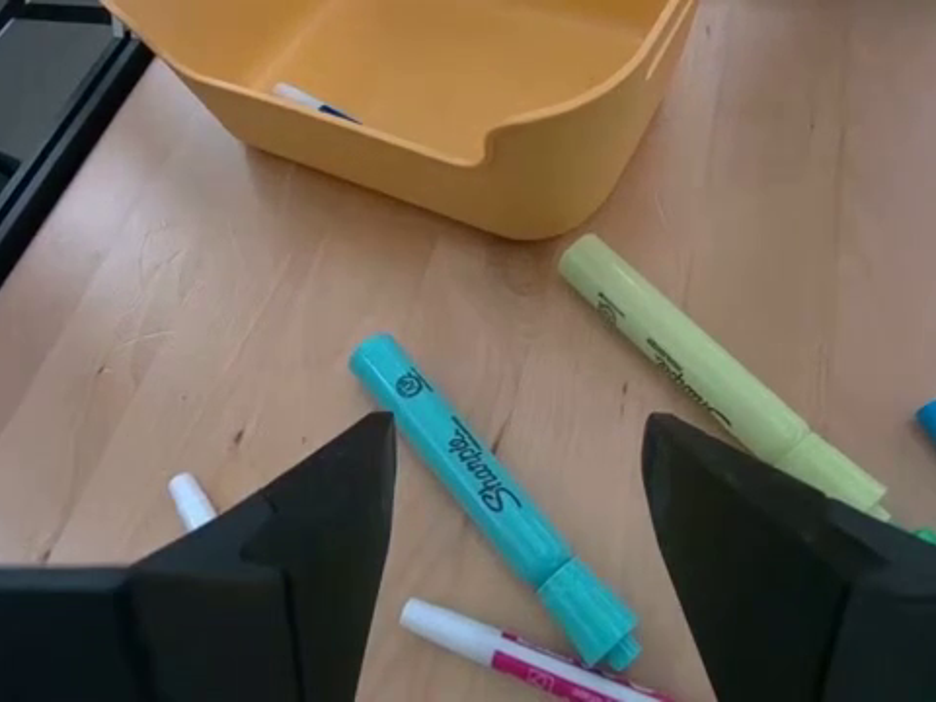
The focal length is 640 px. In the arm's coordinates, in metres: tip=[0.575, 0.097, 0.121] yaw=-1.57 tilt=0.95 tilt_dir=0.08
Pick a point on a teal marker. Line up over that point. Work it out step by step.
Teal marker: pixel (593, 615)
Spot straight below the gripper: (527, 577)
Gap right in the image ~ 0.017 m
Gap up in the image ~ -0.010 m
Image right, in the arm's axes = (cos(yaw), sin(yaw)) = (cos(-1.57), sin(-1.57)) = (0.001, -1.000)
Image up, in the arm's axes = (-sin(yaw), cos(yaw)) = (1.000, 0.001)
Move = gap right * image right + gap up * image up = 0.017 * (0.001, -1.000) + (-0.010) * (1.000, 0.001) = (-0.010, -0.017) m
Target = tip + move = (0.575, 0.097) + (-0.010, -0.017) = (0.565, 0.080) m
Distance to move = sqrt((-0.010)**2 + (-0.017)**2) = 0.01972 m
Lined up already (within 0.02 m)? 0.01972 < 0.02, so yes
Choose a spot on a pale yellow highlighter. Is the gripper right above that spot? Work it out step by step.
Pale yellow highlighter: pixel (718, 383)
Spot straight below the gripper: (527, 577)
Gap right in the image ~ 0.061 m
Gap up in the image ~ 0.053 m
Image right, in the arm's axes = (cos(yaw), sin(yaw)) = (cos(-1.57), sin(-1.57)) = (0.001, -1.000)
Image up, in the arm's axes = (-sin(yaw), cos(yaw)) = (1.000, 0.001)
Move = gap right * image right + gap up * image up = 0.061 * (0.001, -1.000) + 0.053 * (1.000, 0.001) = (0.053, -0.061) m
Target = tip + move = (0.575, 0.097) + (0.053, -0.061) = (0.628, 0.036) m
Distance to move = sqrt(0.053**2 + (-0.061)**2) = 0.081 m
Lined up (within 0.02 m)? 0.081 >= 0.02, so no
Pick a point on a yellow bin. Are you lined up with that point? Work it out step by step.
Yellow bin: pixel (502, 90)
Spot straight below the gripper: (527, 577)
Gap right in the image ~ 0.002 m
Gap up in the image ~ 0.199 m
Image right, in the arm's axes = (cos(yaw), sin(yaw)) = (cos(-1.57), sin(-1.57)) = (0.001, -1.000)
Image up, in the arm's axes = (-sin(yaw), cos(yaw)) = (1.000, 0.001)
Move = gap right * image right + gap up * image up = 0.002 * (0.001, -1.000) + 0.199 * (1.000, 0.001) = (0.199, -0.002) m
Target = tip + move = (0.575, 0.097) + (0.199, -0.002) = (0.774, 0.095) m
Distance to move = sqrt(0.199**2 + (-0.002)**2) = 0.199 m
Lined up (within 0.02 m)? 0.199 >= 0.02, so no
